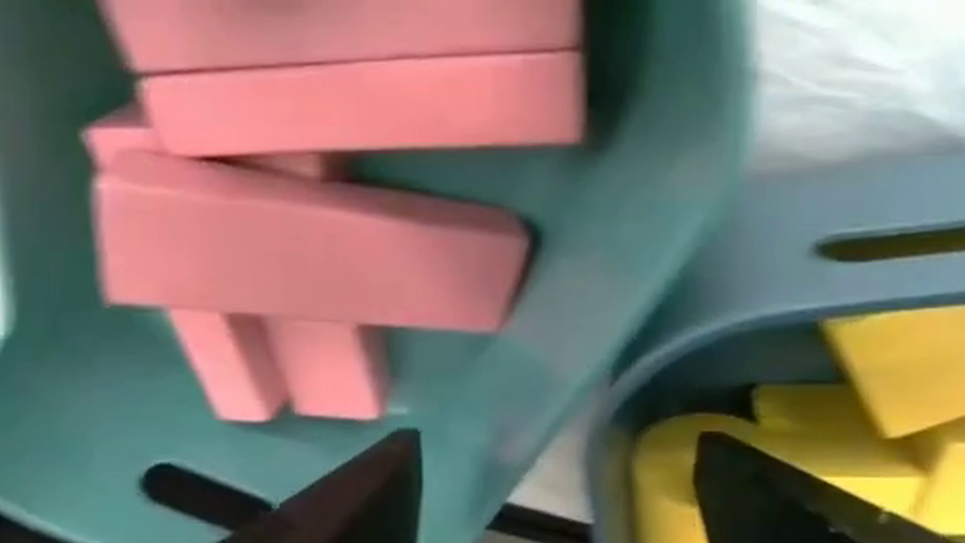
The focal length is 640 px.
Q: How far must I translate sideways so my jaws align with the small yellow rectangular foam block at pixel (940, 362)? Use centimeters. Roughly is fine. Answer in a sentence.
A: Laterally, the small yellow rectangular foam block at pixel (940, 362) lies away from the gripper tips by 6 cm right.
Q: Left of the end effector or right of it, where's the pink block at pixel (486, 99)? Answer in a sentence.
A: Relative to my fingers, the pink block at pixel (486, 99) is on my left.
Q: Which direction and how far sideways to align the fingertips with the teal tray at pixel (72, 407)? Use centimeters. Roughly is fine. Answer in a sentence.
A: Relative to the jaws, the side-to-side position of the teal tray at pixel (72, 407) is 10 cm left.
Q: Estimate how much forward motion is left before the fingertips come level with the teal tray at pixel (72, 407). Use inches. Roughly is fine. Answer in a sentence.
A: The axial distance from the jaws to the teal tray at pixel (72, 407) is 1 in.
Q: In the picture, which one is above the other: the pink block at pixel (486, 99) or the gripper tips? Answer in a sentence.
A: In the picture, the pink block at pixel (486, 99) is above the gripper tips.
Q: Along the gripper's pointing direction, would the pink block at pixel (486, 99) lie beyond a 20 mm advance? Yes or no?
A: No
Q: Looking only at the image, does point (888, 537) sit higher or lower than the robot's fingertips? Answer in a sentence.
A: In the image, point (888, 537) appears lower than the robot's fingertips.
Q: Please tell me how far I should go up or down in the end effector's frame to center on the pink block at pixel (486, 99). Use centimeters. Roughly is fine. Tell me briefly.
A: Shift 6 cm up.
